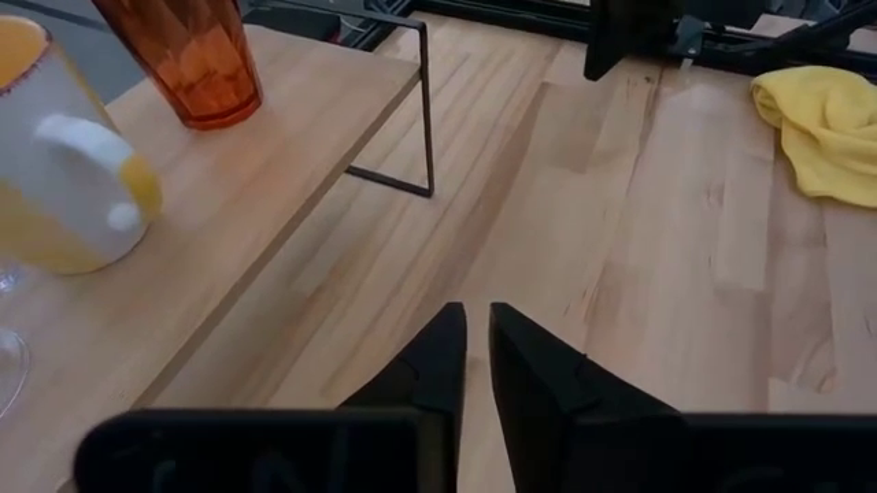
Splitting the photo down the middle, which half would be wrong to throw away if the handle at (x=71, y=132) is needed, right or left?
left
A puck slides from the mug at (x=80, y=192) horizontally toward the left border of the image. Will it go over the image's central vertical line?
no
